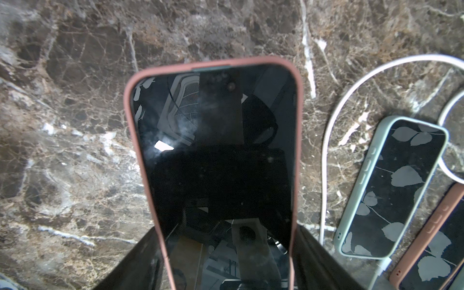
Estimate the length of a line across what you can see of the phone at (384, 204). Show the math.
True size ≈ 15.1 cm
Endpoints: (363, 257), (418, 120)
Size in the image = √((418 − 363)² + (257 − 120)²) = 148 px
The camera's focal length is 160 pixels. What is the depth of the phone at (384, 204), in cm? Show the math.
Distance from the camera = focal length × true size / size in the image = 160 × 15.1 / 148 = 16.3 cm
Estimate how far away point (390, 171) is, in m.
0.165
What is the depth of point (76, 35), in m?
0.117
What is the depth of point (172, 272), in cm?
8.5
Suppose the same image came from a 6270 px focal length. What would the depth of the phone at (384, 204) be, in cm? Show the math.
Distance from the camera = focal length × true size / size in the image = 6270 × 15.1 / 148 = 639.7 cm
